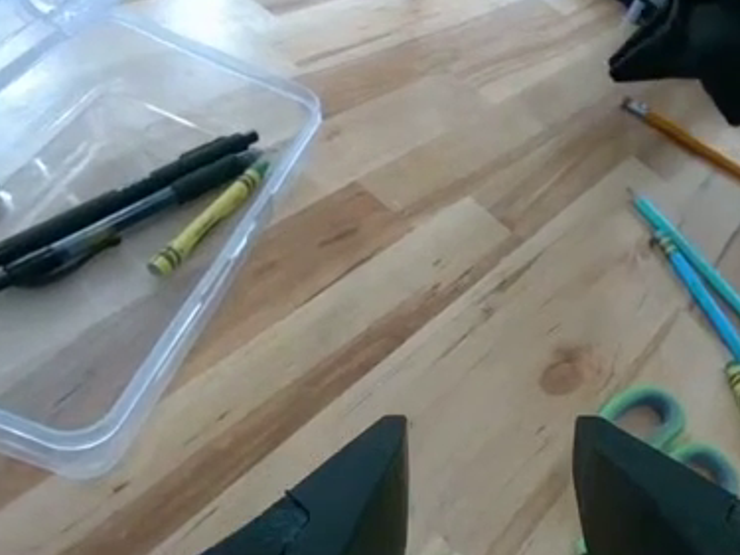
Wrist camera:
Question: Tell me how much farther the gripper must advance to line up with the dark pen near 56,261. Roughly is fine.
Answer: roughly 6 inches

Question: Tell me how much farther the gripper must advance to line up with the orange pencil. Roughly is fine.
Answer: roughly 17 inches

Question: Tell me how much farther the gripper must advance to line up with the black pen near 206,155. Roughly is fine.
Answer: roughly 9 inches

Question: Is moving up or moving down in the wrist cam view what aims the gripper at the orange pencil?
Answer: up

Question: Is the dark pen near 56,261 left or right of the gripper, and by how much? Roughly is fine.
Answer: 7 inches to the left

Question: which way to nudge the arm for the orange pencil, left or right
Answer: right

